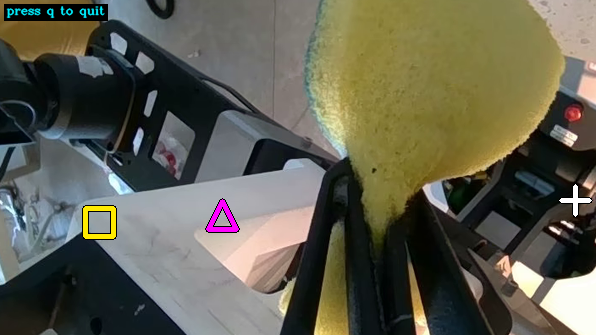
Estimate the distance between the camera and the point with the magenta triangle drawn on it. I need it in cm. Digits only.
34.2
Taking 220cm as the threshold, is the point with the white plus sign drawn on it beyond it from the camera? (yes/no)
No.
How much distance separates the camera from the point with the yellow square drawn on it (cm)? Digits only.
28.5
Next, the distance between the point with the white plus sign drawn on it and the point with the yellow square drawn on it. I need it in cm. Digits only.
92.5
